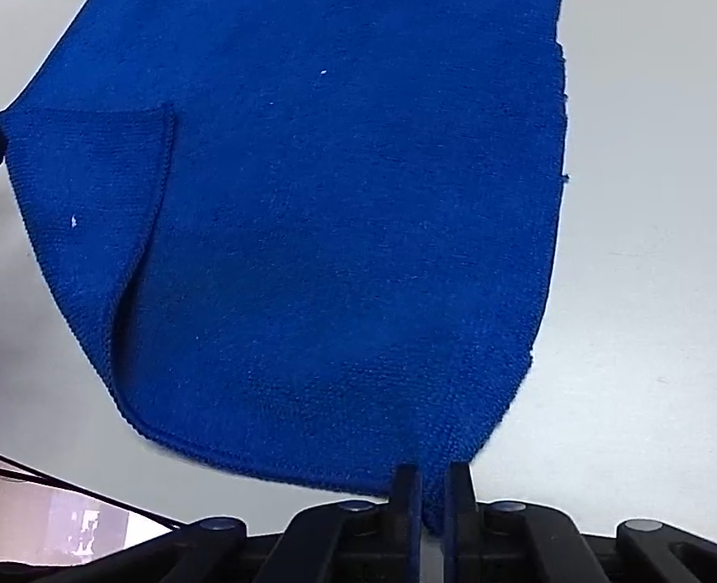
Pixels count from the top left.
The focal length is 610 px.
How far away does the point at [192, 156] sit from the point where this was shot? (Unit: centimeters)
Looks like 23 centimetres.
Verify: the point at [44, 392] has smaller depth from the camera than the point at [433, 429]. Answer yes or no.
no
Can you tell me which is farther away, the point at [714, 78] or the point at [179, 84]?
I think the point at [179, 84].
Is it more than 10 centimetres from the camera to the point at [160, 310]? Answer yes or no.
yes
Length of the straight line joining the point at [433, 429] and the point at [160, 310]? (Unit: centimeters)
~10 centimetres
